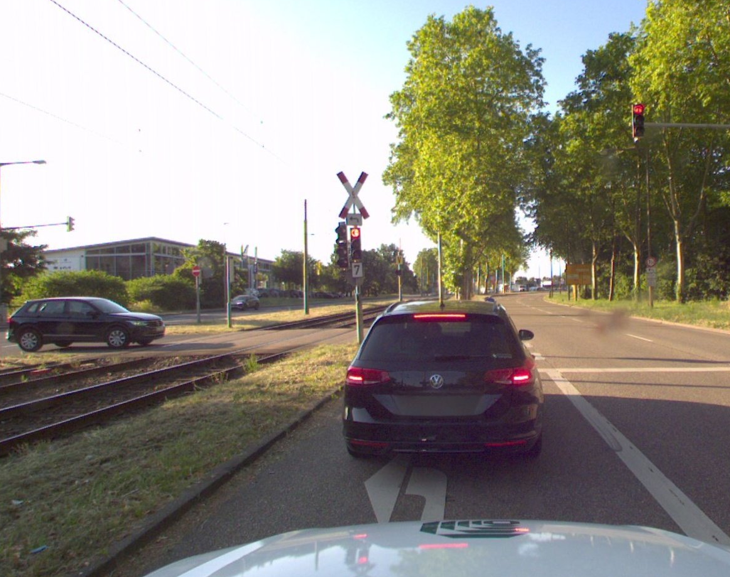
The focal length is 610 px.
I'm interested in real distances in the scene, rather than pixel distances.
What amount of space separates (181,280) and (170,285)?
98.3 inches

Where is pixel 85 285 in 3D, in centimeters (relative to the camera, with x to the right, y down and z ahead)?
(-2134, -24, 5229)

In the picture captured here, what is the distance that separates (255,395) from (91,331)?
44.3ft

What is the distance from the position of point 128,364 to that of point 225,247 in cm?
6423

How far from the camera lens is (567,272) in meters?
64.5

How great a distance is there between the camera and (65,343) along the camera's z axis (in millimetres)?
20600

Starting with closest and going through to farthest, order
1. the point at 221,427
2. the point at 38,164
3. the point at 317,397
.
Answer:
the point at 221,427, the point at 317,397, the point at 38,164

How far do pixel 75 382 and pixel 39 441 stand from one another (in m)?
6.00

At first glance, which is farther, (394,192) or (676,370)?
(394,192)

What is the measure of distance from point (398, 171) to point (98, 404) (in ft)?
166

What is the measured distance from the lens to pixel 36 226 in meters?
37.5

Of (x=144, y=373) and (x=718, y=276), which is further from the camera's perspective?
(x=718, y=276)

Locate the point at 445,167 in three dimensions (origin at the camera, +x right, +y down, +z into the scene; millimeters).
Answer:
(4909, -6825, 34583)

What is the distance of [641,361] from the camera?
39.8 feet

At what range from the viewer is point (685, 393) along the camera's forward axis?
27.2ft

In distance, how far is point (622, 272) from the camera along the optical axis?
70240 millimetres

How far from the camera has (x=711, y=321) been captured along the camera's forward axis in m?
22.2

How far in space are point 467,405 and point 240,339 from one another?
18106 mm

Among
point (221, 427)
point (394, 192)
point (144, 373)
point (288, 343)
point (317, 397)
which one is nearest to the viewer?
point (221, 427)

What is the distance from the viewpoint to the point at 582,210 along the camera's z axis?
64140mm

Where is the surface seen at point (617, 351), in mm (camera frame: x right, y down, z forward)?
(6387, 1554, 14415)

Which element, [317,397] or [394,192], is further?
[394,192]

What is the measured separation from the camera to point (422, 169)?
42696 mm
